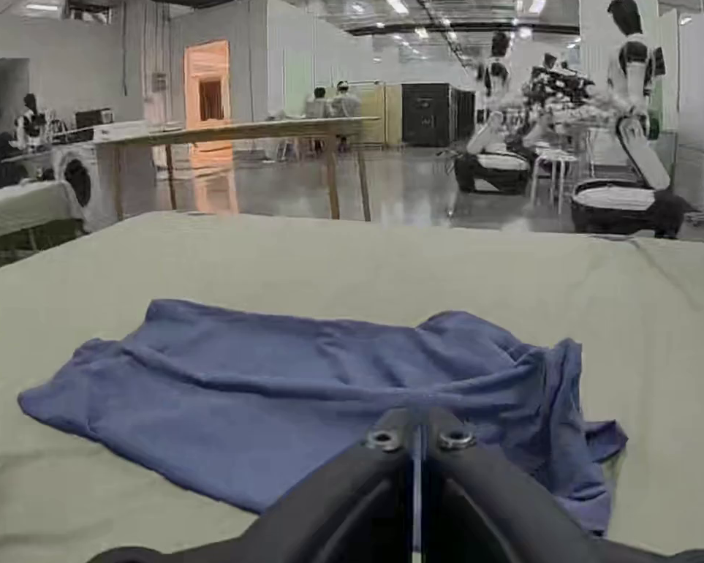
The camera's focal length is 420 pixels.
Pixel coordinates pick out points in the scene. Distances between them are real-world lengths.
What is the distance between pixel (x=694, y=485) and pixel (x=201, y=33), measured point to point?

~868 centimetres

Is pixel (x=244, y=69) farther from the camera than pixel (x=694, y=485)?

Yes

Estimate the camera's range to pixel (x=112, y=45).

~631 centimetres

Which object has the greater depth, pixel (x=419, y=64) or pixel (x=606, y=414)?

Pixel (x=419, y=64)

